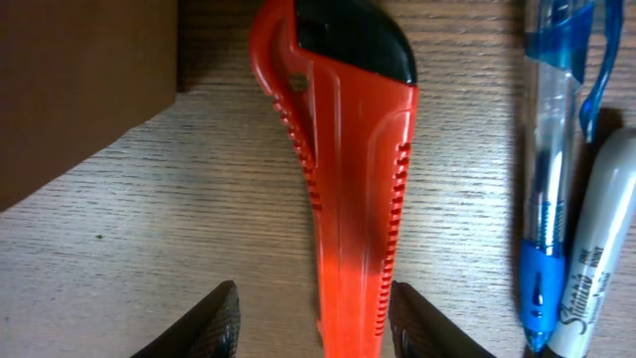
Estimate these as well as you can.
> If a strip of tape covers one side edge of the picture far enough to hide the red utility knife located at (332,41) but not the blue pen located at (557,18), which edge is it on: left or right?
Left.
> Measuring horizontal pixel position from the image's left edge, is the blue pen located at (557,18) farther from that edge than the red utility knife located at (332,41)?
Yes.
